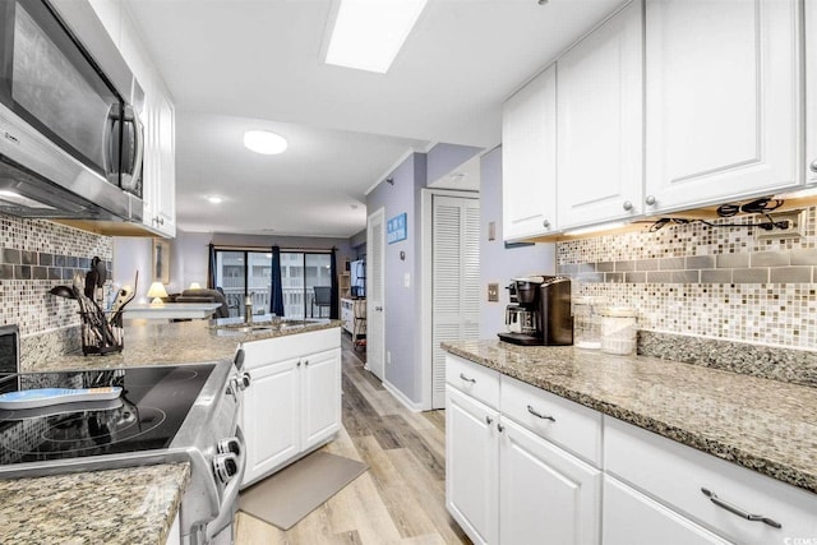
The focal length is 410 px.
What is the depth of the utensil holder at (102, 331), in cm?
165.1
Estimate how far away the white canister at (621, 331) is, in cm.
165.7
